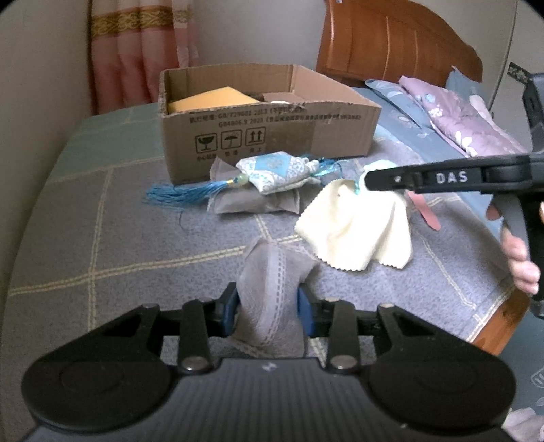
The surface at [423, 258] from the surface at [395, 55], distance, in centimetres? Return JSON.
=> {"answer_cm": 134.4}
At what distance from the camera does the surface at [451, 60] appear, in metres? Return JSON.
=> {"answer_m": 1.095}
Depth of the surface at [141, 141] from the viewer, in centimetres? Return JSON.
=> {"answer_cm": 29.9}
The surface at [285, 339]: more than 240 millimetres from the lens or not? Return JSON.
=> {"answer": false}
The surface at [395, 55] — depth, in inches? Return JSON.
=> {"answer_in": 39.1}
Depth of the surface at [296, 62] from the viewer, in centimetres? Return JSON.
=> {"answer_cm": 105.6}
